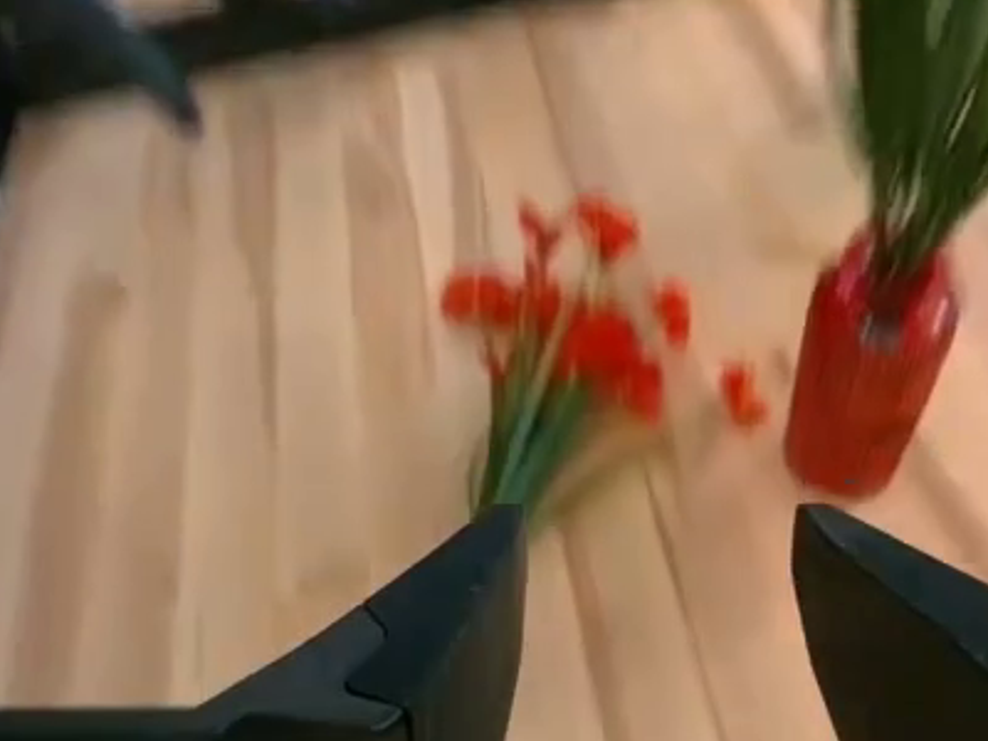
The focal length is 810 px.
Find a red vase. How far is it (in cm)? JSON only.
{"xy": [880, 329], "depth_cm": 27.2}
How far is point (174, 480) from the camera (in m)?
0.399
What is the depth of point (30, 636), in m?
0.361
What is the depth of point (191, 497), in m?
0.393
